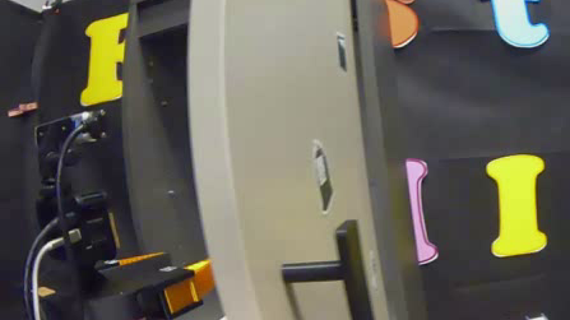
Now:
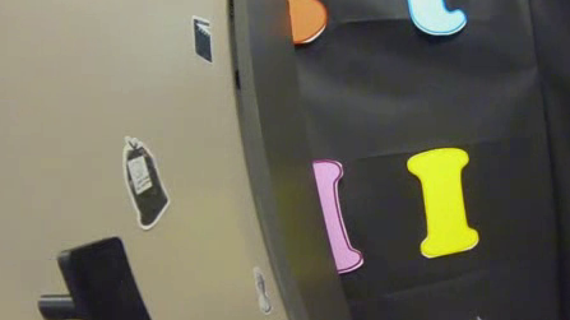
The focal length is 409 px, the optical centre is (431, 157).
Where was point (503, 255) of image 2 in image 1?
[568, 259]
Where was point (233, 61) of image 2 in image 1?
[358, 71]
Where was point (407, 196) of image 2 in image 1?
[484, 198]
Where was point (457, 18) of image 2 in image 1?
[540, 32]
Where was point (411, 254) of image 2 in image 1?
[483, 252]
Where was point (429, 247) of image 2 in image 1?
[500, 247]
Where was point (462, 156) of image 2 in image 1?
[538, 163]
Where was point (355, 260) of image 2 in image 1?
[431, 254]
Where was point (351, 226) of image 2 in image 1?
[430, 221]
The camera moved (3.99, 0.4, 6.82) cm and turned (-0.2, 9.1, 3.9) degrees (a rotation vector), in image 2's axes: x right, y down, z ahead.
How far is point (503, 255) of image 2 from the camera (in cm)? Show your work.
In image 1: (568, 259)
Lens distortion: too large to triangulate
Depth ≈ 114.2 cm
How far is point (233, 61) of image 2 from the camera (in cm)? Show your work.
In image 1: (358, 71)
Lens distortion: too large to triangulate
Depth ≈ 40.3 cm
